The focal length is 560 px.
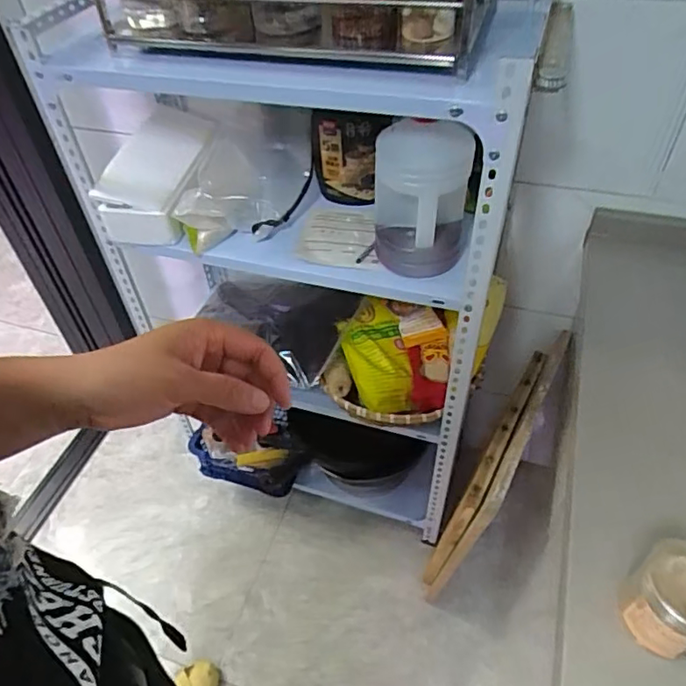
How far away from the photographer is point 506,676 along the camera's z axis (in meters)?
1.216

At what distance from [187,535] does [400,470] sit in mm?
616

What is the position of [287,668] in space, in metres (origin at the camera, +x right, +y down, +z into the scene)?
(-0.124, 0.728, 1.268)

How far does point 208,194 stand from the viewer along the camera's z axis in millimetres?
892

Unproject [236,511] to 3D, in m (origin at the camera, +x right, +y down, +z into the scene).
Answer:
(-0.287, 0.453, 1.519)

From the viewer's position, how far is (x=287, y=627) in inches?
52.02

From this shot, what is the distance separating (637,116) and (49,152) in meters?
1.047

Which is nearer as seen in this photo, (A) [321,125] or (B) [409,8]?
(B) [409,8]

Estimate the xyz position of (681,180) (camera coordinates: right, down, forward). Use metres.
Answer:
(0.567, -0.274, 0.962)

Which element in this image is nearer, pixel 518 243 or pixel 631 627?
pixel 631 627

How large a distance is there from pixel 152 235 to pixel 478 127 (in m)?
0.560

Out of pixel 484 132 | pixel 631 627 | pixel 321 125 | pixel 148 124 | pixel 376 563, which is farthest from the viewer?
pixel 376 563

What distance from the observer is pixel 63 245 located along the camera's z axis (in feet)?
4.227

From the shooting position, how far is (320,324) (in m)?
1.198

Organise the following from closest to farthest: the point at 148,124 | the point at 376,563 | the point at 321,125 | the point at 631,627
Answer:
the point at 631,627, the point at 321,125, the point at 148,124, the point at 376,563

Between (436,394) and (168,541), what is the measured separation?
837 millimetres

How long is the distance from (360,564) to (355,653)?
0.200m

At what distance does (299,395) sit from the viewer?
1.137 metres

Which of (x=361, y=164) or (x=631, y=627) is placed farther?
(x=361, y=164)

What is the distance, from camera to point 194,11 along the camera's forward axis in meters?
0.700

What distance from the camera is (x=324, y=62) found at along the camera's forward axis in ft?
2.302

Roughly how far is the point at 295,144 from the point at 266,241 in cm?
18.2

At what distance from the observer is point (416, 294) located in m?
0.885
